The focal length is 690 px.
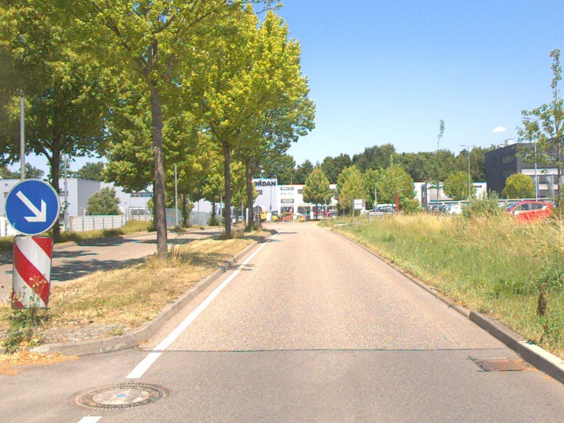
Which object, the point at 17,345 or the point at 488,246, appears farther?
the point at 488,246

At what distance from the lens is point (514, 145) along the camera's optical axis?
54.3 ft

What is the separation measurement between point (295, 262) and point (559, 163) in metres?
7.00

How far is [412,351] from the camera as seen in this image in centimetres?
698

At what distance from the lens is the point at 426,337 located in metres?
7.64

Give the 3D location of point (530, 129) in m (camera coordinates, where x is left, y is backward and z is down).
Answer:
(-5.93, -16.00, -1.86)

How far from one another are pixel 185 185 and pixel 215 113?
29632 millimetres

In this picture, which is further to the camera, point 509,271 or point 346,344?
point 509,271

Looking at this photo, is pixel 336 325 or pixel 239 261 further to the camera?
pixel 239 261

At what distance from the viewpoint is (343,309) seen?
992cm

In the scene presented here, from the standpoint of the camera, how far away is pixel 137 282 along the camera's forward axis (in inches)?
498

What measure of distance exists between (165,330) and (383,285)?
540cm

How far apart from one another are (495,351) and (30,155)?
81.4 feet

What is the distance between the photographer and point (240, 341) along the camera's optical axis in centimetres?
777

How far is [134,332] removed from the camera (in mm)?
7714

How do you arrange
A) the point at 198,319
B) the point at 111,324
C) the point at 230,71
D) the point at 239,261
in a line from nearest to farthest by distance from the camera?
1. the point at 111,324
2. the point at 198,319
3. the point at 239,261
4. the point at 230,71

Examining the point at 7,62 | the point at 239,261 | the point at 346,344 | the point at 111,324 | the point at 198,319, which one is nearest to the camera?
the point at 346,344

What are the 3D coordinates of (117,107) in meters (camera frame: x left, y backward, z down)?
(6.00, -25.45, -3.62)

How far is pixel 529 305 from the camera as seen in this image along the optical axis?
850cm

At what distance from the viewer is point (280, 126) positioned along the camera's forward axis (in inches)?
1559

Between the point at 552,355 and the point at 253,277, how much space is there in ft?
29.4

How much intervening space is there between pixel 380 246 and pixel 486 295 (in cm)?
1261

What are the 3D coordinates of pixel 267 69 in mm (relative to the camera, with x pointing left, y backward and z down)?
(521, -25290, -4996)
